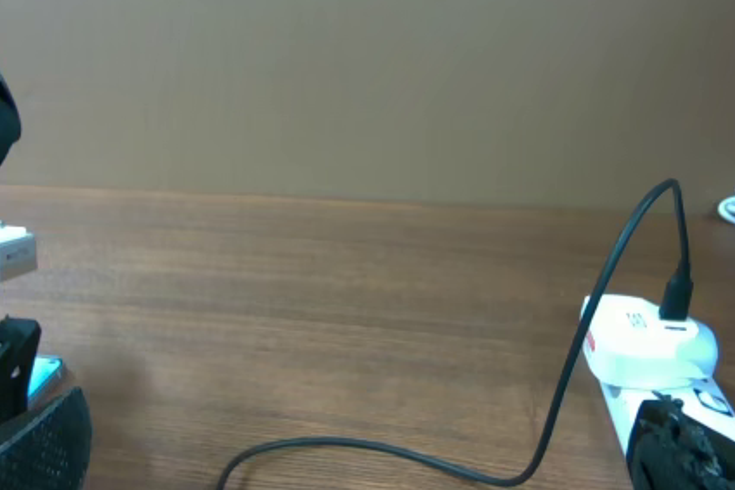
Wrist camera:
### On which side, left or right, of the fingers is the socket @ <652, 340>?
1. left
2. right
2

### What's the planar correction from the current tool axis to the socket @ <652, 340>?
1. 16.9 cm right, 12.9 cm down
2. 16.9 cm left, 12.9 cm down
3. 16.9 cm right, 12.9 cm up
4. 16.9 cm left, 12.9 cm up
1

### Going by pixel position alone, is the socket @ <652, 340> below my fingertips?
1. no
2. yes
1

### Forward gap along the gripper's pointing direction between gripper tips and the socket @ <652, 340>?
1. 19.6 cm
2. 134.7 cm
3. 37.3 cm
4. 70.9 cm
1

